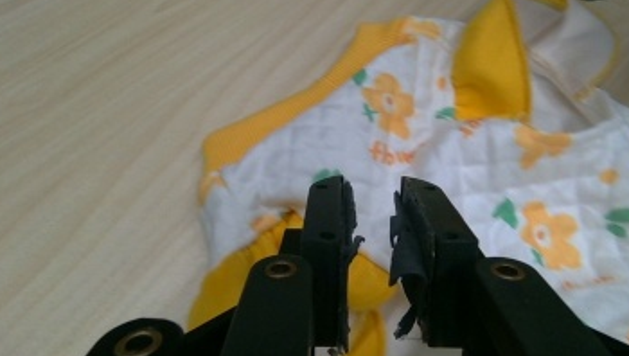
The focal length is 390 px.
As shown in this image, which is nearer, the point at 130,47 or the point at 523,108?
the point at 523,108

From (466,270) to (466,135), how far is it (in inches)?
3.48

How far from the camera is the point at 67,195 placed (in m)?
0.17

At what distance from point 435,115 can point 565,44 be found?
0.08 m

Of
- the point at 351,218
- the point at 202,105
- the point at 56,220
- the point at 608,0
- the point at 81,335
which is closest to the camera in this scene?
the point at 351,218

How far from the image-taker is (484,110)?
0.583 ft

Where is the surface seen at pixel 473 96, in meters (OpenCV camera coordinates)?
(0.074, -0.038, 0.178)

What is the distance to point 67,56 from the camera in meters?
0.20

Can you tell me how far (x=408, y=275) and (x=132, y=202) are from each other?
0.425 feet

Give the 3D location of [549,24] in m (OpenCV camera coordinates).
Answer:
(0.117, -0.076, 0.188)

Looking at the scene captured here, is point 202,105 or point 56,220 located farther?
point 202,105

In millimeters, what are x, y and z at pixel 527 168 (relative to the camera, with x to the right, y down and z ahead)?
(86, -4, 152)

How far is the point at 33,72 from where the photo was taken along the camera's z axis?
0.657 feet

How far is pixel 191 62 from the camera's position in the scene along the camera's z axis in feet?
0.67

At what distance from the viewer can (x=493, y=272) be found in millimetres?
68

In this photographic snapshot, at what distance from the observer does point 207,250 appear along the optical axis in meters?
0.16

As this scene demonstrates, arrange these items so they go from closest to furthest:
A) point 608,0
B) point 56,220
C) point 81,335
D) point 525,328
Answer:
point 525,328 → point 81,335 → point 56,220 → point 608,0

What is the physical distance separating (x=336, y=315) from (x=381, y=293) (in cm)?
5.4

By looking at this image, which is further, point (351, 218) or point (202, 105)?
point (202, 105)

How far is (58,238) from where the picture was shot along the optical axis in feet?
0.53

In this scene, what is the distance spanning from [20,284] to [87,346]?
0.04 metres

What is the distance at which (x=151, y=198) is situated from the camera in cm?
16.8
